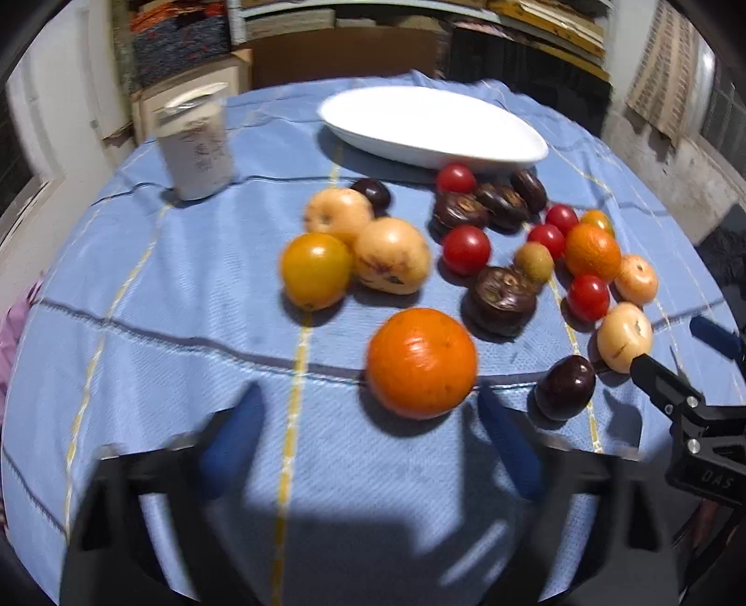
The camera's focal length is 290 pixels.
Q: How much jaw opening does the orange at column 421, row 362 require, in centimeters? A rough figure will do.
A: Roughly 4 cm
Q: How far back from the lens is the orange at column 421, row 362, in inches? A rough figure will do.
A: Roughly 4 in
